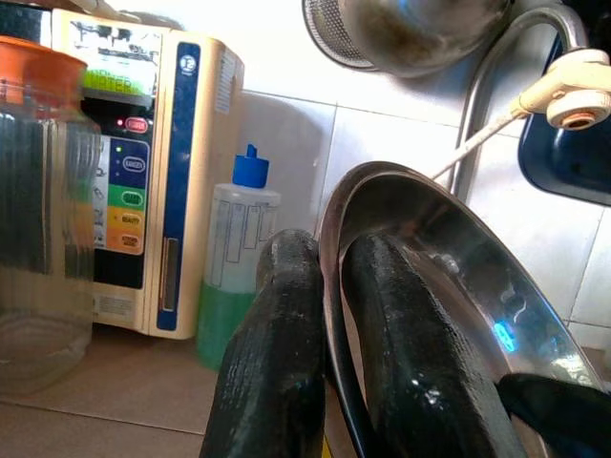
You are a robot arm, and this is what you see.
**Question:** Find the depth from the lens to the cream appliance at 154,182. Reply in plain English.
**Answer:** From where the picture was taken, the cream appliance at 154,182 is about 0.323 metres away.

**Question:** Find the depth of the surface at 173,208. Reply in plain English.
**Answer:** From where the picture was taken, the surface at 173,208 is about 0.328 metres away.

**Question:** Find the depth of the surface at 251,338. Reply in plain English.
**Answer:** From where the picture was taken, the surface at 251,338 is about 0.062 metres away.

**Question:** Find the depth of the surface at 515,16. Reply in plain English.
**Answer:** From where the picture was taken, the surface at 515,16 is about 0.418 metres away.

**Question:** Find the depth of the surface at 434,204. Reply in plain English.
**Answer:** From where the picture was taken, the surface at 434,204 is about 0.194 metres away.

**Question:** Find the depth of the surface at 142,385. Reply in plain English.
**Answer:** From where the picture was taken, the surface at 142,385 is about 0.320 metres away.

